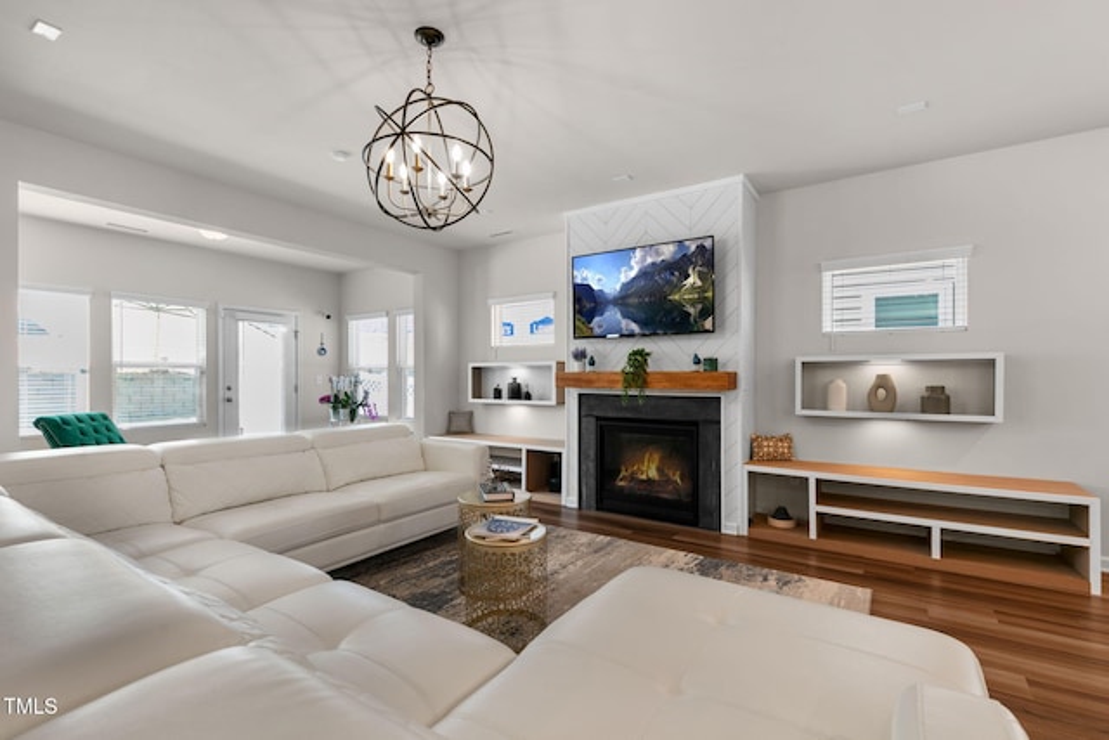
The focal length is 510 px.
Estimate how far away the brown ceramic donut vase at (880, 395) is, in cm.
378.3
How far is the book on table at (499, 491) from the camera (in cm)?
296.3
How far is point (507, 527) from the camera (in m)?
2.50
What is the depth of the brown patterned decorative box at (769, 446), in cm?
409.4
